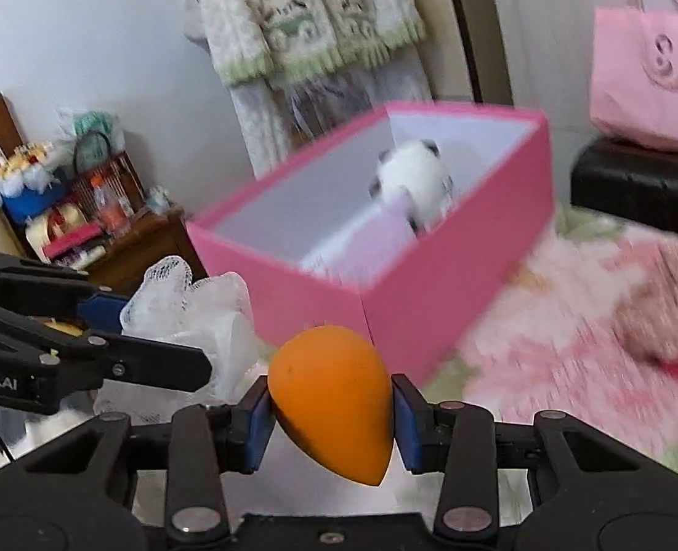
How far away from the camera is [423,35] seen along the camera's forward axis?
1081 mm

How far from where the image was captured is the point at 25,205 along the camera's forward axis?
105.7cm

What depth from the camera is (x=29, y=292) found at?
18.9 cm

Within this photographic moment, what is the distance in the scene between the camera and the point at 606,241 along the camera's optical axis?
38.4 centimetres

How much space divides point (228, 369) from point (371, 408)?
0.264ft

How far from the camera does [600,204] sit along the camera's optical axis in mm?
798

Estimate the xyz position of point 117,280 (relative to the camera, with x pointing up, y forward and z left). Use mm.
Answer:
(-11, 1152, 603)

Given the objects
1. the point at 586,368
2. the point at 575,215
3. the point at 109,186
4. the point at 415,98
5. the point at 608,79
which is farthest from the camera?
the point at 415,98

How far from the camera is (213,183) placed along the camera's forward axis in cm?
164.4

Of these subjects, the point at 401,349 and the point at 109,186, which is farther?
the point at 109,186

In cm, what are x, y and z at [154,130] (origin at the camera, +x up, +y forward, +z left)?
(50.3, 143.8, 63.2)

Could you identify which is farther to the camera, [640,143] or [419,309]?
[640,143]

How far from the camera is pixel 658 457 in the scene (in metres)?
0.21

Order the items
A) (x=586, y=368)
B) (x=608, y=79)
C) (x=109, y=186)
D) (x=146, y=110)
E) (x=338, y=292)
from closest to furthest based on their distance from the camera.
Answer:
(x=338, y=292), (x=586, y=368), (x=608, y=79), (x=109, y=186), (x=146, y=110)

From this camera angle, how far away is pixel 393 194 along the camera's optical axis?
1.402ft

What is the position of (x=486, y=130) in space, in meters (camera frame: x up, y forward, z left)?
(0.149, 0.439, -0.151)

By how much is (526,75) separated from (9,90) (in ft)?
4.84

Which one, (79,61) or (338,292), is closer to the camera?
(338,292)

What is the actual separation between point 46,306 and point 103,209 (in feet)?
3.55

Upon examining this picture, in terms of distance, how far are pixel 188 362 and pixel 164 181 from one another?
150.3cm

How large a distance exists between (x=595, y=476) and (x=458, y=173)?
18.61 inches

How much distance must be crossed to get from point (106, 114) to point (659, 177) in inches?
57.61

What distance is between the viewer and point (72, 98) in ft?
4.01
